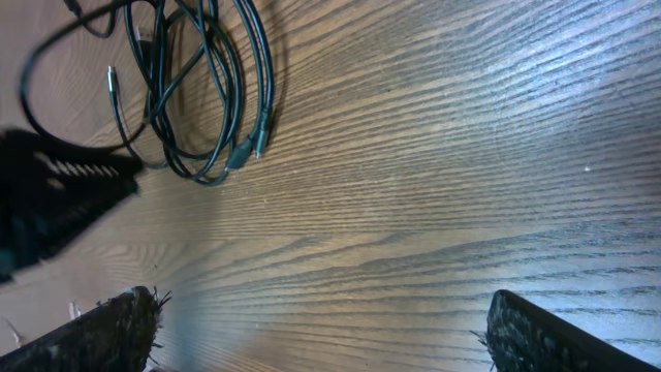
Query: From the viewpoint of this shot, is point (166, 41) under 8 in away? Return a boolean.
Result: False
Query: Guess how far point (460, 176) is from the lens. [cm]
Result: 16.0
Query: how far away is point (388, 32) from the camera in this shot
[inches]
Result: 6.5
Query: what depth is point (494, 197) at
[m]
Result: 0.152
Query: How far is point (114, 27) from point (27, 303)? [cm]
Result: 71.2
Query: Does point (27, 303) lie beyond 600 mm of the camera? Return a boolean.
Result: True
